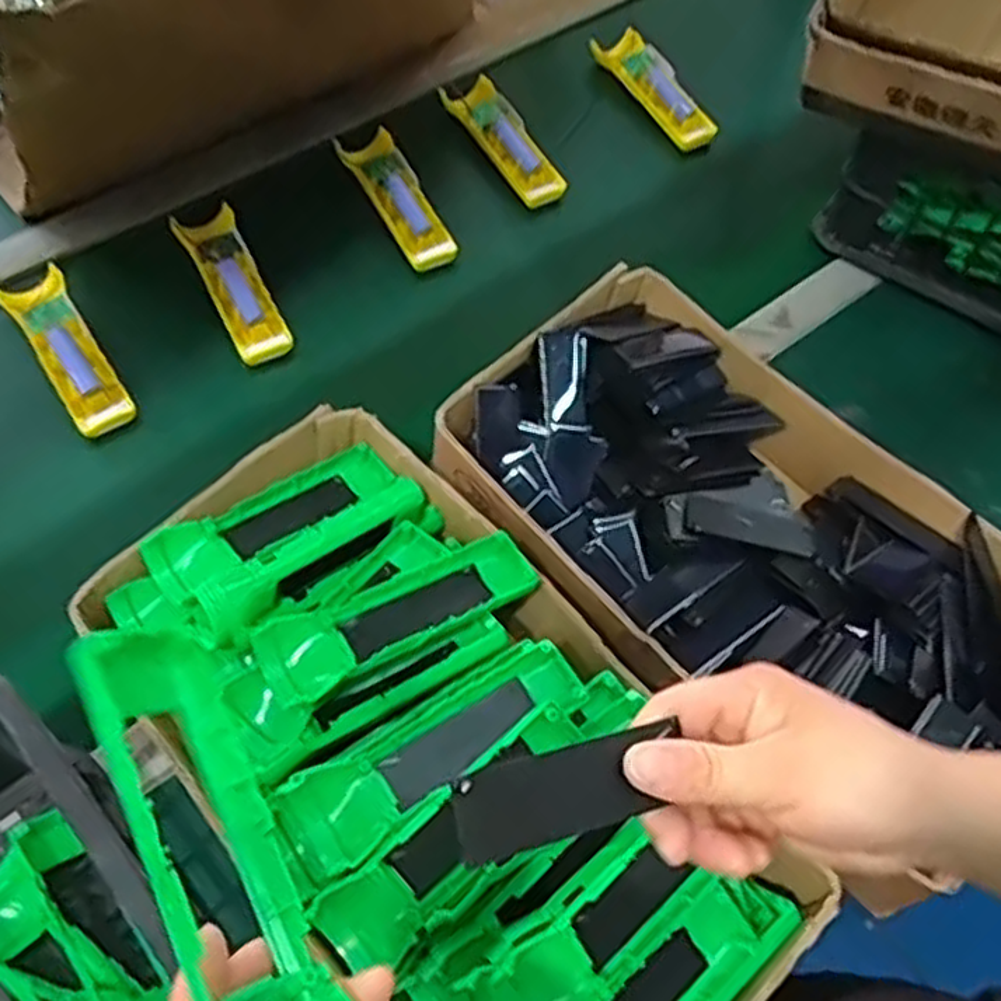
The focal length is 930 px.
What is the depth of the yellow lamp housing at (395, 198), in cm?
84.0
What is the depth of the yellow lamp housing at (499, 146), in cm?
89.8
